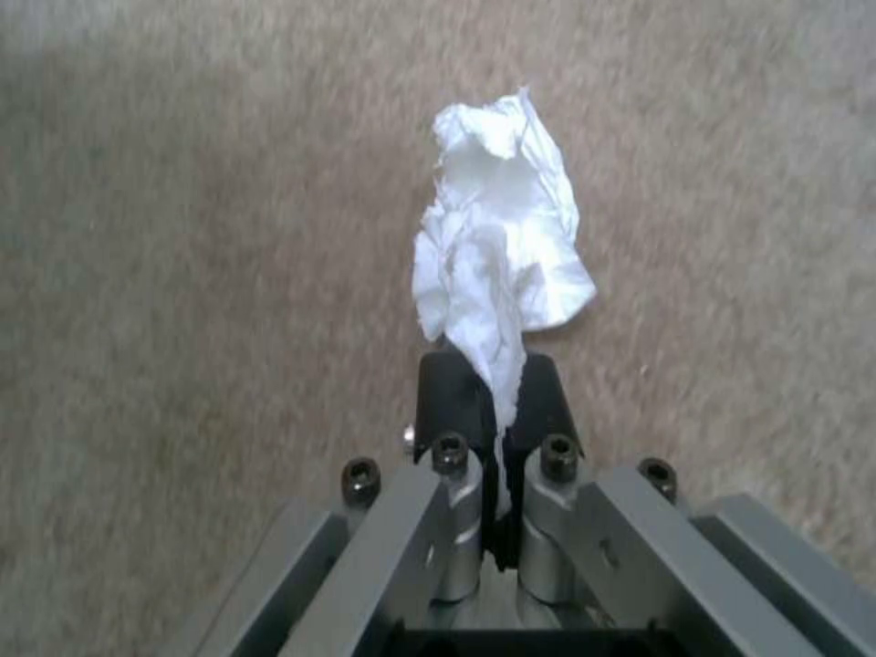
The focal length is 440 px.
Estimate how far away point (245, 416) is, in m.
0.12
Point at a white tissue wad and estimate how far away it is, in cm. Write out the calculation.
Pixel: (500, 272)
Edge pixels: (412, 285), (574, 249)
Span in pixels = √((574 − 412)² + (285 − 249)²) = 166 px
Actual span ≈ 5.0 cm
Depth = focal length × actual span ÷ span in pixels = 440 × 5.0 ÷ 166 = 13.3 cm
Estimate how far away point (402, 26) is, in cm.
18.6
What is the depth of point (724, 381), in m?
0.13
